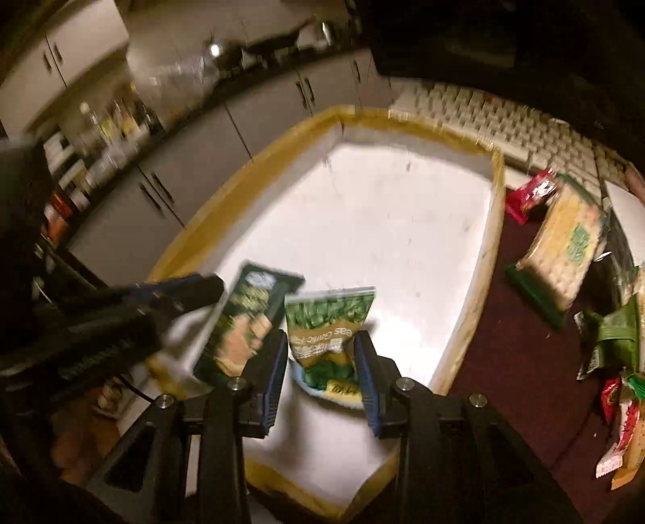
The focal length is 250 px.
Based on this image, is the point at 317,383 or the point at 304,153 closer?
the point at 317,383

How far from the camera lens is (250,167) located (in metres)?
0.182

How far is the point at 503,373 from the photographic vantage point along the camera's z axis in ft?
0.339

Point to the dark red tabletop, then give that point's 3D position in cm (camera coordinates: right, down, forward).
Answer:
(524,363), at (11.7, 5.2, 10.1)

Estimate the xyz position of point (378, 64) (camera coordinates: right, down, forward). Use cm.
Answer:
(8.5, -31.2, 26.8)

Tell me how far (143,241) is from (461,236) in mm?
928

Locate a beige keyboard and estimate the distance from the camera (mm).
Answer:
(504, 117), 179 mm

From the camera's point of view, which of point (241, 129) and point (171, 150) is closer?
point (171, 150)

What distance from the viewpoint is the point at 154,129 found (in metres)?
0.681

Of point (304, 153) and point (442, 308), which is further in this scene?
point (304, 153)

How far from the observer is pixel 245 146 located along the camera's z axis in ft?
2.748

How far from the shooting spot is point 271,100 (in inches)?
31.32

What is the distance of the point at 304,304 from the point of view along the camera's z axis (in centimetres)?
11.2

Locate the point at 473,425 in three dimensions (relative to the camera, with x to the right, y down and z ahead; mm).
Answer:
(47, 47, 56)

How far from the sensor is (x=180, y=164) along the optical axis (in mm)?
695

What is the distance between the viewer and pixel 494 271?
0.448 feet

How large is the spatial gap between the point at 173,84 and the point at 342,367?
90.4 centimetres

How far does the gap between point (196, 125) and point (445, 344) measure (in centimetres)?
90.9

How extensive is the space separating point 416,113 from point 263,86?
0.811m
